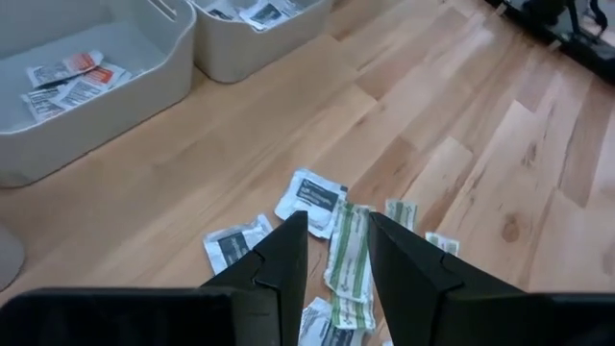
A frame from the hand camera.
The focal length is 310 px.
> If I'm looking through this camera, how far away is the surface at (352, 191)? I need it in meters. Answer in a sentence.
The range from the camera to the surface at (352, 191) is 0.297 m.
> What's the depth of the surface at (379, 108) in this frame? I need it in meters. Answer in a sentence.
The scene depth at the surface at (379, 108) is 0.359 m.
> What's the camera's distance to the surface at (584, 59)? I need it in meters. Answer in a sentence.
The surface at (584, 59) has a depth from the camera of 0.514 m.
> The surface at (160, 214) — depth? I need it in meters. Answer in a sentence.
From where the picture was taken, the surface at (160, 214) is about 0.244 m away.
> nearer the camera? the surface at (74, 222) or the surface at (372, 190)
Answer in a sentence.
Of the surface at (74, 222) and the surface at (372, 190), the one in front from the camera's view is the surface at (74, 222).
